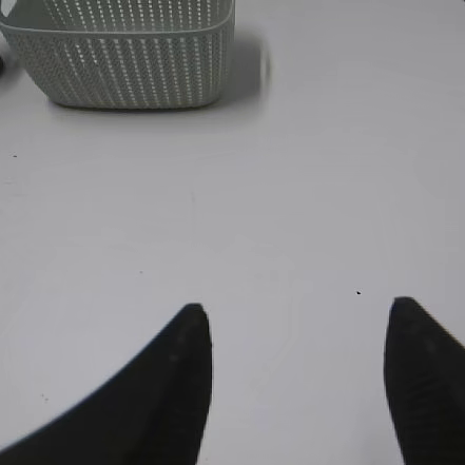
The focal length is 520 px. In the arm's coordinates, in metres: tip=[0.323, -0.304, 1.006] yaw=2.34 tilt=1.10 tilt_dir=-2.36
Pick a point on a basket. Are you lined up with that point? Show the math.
Basket: at (126, 54)
Spot straight below the gripper: below the image
Gap right in the image ≈ -0.143 m
Gap up in the image ≈ 0.341 m
Image right, in the arm's axes = (cos(yaw), sin(yaw)) = (cos(2.34), sin(2.34)) = (-0.696, 0.718)
Image up, in the arm's axes = (-sin(yaw), cos(yaw)) = (-0.718, -0.696)
Move = gap right × image right + gap up × image up = -0.143 × (-0.696, 0.718) + 0.341 × (-0.718, -0.696) = (-0.145, -0.340) m
Goal = tip + move = (0.323, -0.304) + (-0.145, -0.340) = (0.178, -0.644) m
Distance to move = √((-0.145)² + (-0.340)²) = 0.370 m
Lined up (within 0.02 m)? 0.370 ≥ 0.02, so no
